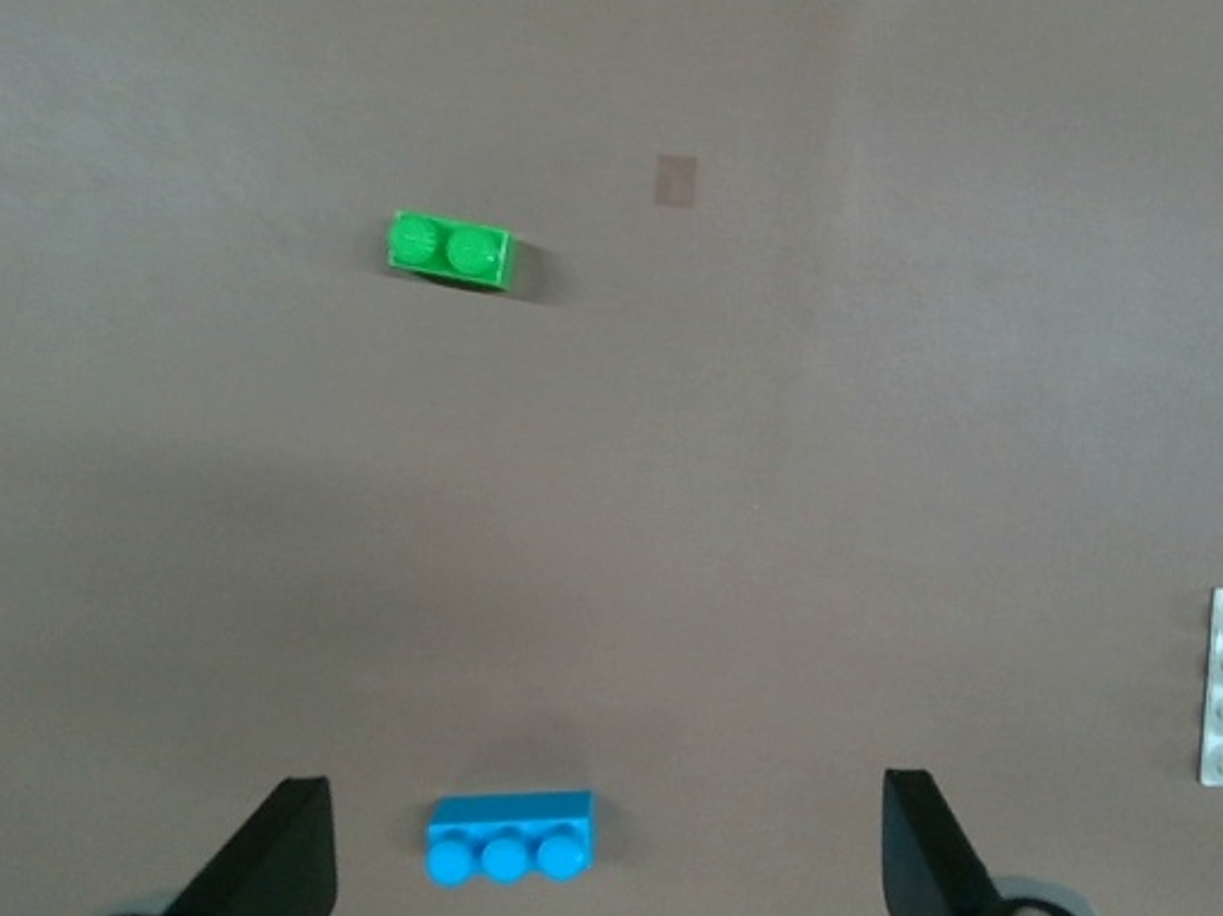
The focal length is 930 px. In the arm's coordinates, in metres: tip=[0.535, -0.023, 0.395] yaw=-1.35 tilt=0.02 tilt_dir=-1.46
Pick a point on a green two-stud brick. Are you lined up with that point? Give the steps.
Green two-stud brick: at (437, 248)
Spot straight below the gripper: (643, 482)
Offset right in the picture: about -0.108 m
Offset up in the picture: about 0.138 m
Picture right, in the arm's axes = (cos(yaw), sin(yaw)) = (cos(-1.35), sin(-1.35)) = (0.219, -0.976)
Picture up, in the arm's axes = (-sin(yaw), cos(yaw)) = (0.976, 0.219)
Move = offset right * picture right + offset up * picture up = -0.108 * (0.219, -0.976) + 0.138 * (0.976, 0.219) = (0.111, 0.136) m
New position = tip + move = (0.535, -0.023) + (0.111, 0.136) = (0.646, 0.113) m
Distance to move = sqrt(0.111^2 + 0.136^2) = 0.176 m
Lined up (within 0.02 m)? 0.176 >= 0.02, so no
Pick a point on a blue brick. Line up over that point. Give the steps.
Blue brick: at (507, 835)
Spot straight below the gripper: (643, 482)
Offset right in the picture: about -0.085 m
Offset up in the picture: about -0.203 m
Picture right, in the arm's axes = (cos(yaw), sin(yaw)) = (cos(-1.35), sin(-1.35)) = (0.219, -0.976)
Picture up, in the arm's axes = (-sin(yaw), cos(yaw)) = (0.976, 0.219)
Move = offset right * picture right + offset up * picture up = -0.085 * (0.219, -0.976) + (-0.203) * (0.976, 0.219) = (-0.217, 0.039) m
New position = tip + move = (0.535, -0.023) + (-0.217, 0.039) = (0.318, 0.016) m
Distance to move = sqrt((-0.217)^2 + 0.039^2) = 0.220 m
Lined up already (within 0.02 m)? 0.220 >= 0.02, so no
